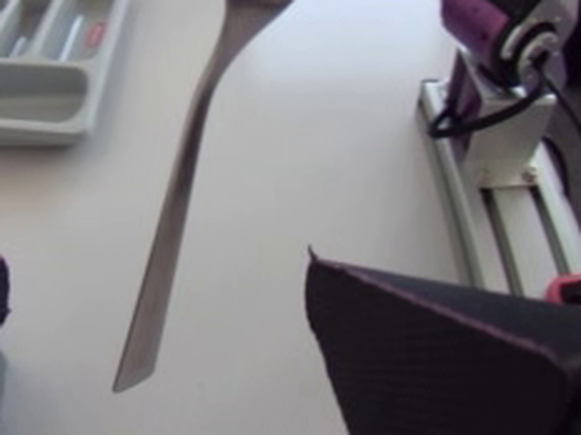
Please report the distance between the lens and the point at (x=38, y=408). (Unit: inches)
12.2 inches
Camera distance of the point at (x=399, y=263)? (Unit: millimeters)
393 millimeters
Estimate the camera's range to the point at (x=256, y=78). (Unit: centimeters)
50.7 centimeters
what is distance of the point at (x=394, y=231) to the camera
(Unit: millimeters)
409 millimeters
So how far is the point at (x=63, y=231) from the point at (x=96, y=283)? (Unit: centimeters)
5.5 centimeters
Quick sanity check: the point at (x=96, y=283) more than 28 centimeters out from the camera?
yes
